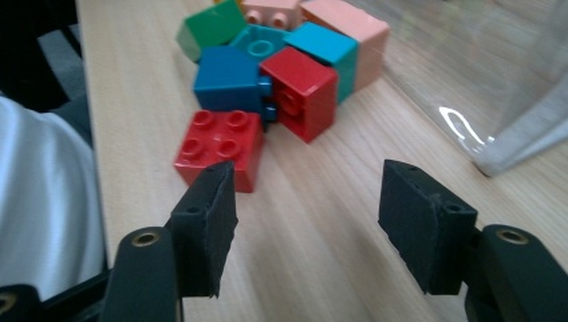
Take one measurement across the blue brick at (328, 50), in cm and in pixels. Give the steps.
Real size ~ 3.8 cm
Edges: (304, 23), (354, 79)
Apparent size = sqrt((354 - 304)**2 + (79 - 23)**2) = 75 px
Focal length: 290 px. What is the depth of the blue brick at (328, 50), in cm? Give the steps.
Distance = focal length * real size / apparent size = 290 * 3.8 / 75 = 14.7 cm
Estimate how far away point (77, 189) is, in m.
0.198
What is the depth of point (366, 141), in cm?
14.2
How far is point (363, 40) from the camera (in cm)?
13.9
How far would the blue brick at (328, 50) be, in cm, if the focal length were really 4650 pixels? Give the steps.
Distance = focal length * real size / apparent size = 4650 * 3.8 / 75 = 235.6 cm
